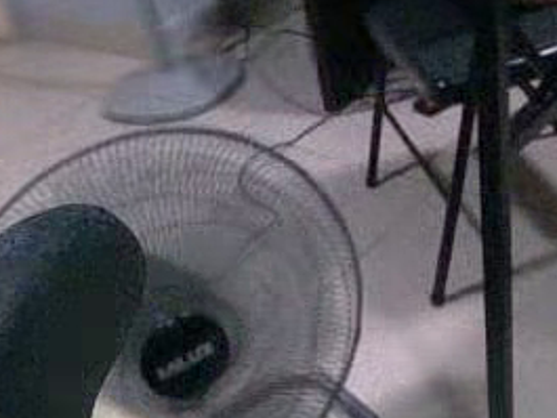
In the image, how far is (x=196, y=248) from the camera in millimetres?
876

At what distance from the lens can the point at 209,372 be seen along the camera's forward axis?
2.749ft

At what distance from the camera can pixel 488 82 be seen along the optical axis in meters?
0.750

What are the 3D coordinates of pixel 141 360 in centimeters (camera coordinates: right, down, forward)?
(-12.9, 14.3, 81.6)

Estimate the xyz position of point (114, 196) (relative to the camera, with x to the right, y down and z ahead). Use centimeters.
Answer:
(-15.8, -1.2, 83.6)

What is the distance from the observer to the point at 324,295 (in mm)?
935

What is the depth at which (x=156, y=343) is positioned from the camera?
821mm

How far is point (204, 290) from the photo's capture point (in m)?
0.866

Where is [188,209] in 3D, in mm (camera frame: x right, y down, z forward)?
(-91, 0, 866)

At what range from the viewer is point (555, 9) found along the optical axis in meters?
1.070

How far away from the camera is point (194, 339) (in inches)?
32.70

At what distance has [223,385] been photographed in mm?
865
